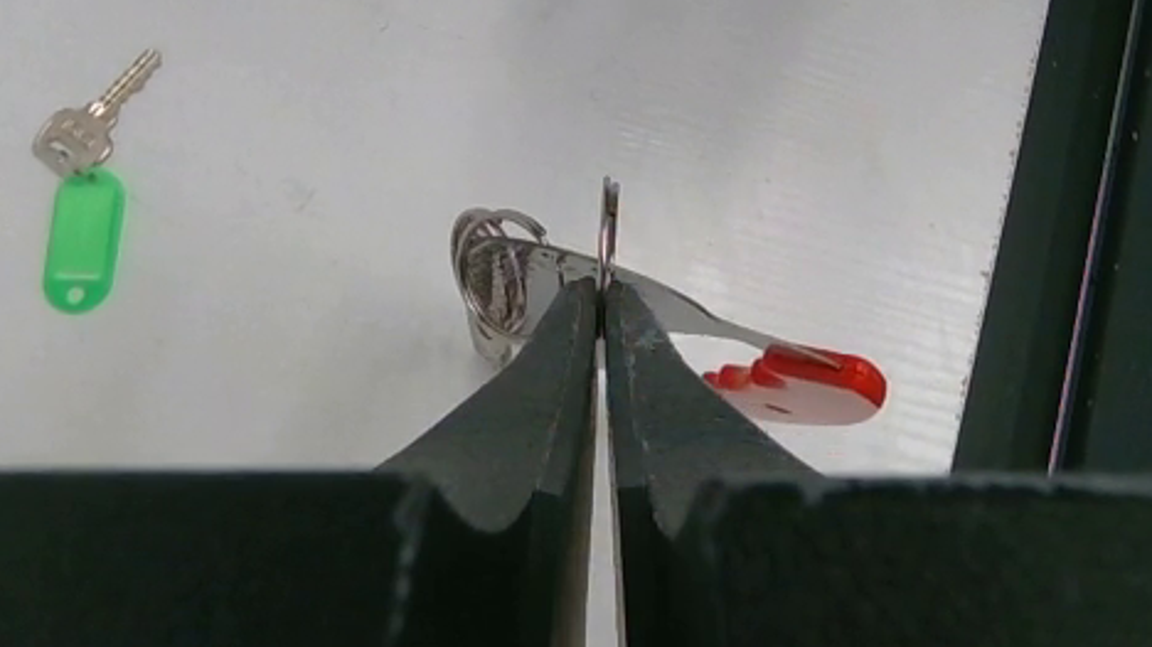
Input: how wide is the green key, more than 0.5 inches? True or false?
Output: true
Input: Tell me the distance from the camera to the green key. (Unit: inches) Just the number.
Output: 12
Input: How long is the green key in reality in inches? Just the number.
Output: 2
